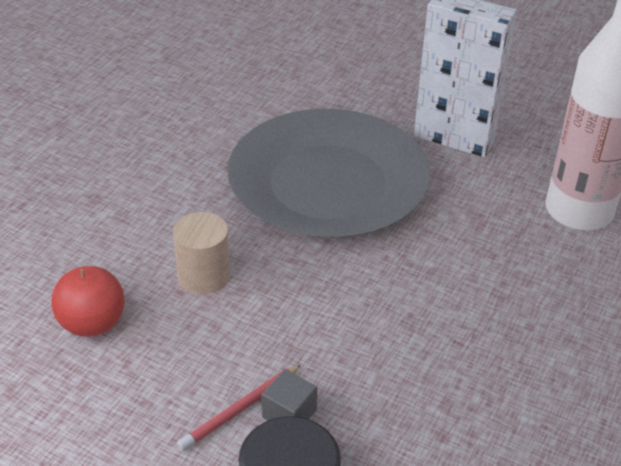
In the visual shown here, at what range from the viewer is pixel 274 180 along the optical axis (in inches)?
44.11

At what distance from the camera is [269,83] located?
4.168ft

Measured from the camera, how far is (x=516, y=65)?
130.9 cm

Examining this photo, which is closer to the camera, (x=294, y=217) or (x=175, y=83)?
(x=294, y=217)

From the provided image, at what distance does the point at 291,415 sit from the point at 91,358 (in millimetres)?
211

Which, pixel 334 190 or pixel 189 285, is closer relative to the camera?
pixel 189 285

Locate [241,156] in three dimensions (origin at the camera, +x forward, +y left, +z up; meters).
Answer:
(1.127, 0.080, 0.088)

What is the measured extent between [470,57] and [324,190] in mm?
219

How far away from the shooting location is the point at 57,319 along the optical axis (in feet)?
3.039

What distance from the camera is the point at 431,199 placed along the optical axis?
110.6 cm

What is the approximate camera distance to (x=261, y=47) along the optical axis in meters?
1.333

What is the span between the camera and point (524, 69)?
1.302 m

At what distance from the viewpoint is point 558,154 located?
3.439 feet

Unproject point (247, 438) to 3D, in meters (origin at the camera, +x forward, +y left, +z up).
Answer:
(0.826, 0.053, -0.172)

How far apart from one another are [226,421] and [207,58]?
23.50 inches

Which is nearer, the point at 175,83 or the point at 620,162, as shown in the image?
the point at 620,162

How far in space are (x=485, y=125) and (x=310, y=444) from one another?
47.9cm
